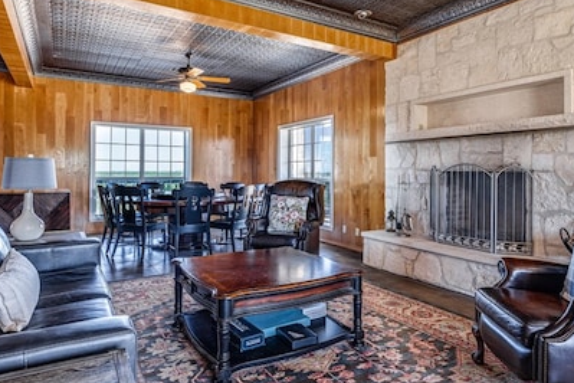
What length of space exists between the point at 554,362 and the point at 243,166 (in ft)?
24.2

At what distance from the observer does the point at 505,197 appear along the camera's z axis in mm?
3848

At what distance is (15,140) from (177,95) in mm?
2749

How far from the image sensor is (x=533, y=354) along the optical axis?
1888 millimetres

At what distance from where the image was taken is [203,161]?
8322mm

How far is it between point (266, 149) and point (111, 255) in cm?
378

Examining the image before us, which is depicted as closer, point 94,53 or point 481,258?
point 481,258

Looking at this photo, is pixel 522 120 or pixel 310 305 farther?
pixel 522 120

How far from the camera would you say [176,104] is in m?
8.01

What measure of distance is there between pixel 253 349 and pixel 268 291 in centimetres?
41

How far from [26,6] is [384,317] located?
4672 mm

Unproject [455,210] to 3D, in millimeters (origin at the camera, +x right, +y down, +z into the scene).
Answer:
(1765, 197, 4295)

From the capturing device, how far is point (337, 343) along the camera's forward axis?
2.69 meters

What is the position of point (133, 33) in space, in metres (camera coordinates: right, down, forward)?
(-1.91, -1.98, 5.18)

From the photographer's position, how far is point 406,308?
136 inches

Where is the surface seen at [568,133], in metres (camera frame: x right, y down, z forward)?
(2.33, -0.48, 3.32)

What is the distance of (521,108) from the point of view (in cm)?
382

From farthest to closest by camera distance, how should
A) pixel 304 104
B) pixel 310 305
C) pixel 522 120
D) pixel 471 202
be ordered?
pixel 304 104
pixel 471 202
pixel 522 120
pixel 310 305

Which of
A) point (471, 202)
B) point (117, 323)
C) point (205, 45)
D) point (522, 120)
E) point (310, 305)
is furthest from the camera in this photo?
point (205, 45)

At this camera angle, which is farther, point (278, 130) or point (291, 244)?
point (278, 130)

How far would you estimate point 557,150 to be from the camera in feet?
11.2

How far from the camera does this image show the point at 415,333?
296 centimetres

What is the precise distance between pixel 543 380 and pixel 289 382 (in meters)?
1.24
